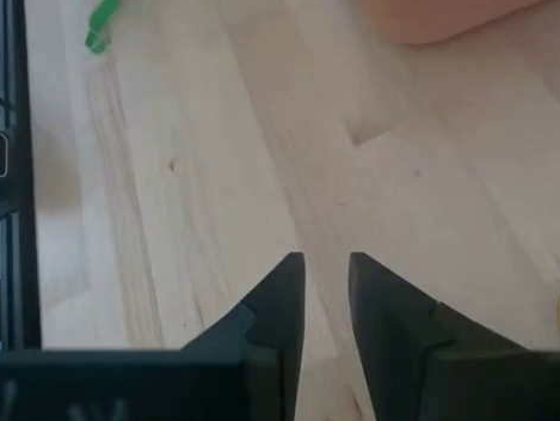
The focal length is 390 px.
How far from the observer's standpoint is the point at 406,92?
207mm

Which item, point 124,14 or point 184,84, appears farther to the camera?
point 124,14

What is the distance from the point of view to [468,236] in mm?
174

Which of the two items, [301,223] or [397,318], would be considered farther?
[301,223]

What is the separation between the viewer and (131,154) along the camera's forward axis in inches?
10.64

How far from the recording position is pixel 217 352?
0.058 metres

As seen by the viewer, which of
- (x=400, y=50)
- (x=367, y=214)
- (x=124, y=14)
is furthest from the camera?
(x=124, y=14)

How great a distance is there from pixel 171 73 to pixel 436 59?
17.9 centimetres

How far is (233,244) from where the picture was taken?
0.717 feet

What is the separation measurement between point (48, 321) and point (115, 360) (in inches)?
10.33

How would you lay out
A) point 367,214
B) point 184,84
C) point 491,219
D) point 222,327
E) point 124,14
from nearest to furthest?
point 222,327 < point 491,219 < point 367,214 < point 184,84 < point 124,14

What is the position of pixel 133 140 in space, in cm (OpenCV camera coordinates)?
(-10.3, -4.9, 27.4)

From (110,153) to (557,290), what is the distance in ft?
0.904

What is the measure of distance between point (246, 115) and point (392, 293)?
0.186m

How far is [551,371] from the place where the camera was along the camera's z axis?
0.035 meters

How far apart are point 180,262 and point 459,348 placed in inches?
7.52

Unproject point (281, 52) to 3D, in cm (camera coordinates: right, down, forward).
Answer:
(0.1, -10.2, 24.8)

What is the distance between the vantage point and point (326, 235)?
0.656 feet

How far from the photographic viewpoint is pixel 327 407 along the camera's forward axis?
0.175m

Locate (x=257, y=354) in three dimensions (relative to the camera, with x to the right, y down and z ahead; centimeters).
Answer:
(-0.3, 2.1, 5.7)

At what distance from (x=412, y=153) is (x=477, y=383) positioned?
0.162 meters

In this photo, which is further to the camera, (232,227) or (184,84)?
(184,84)

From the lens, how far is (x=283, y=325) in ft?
0.214
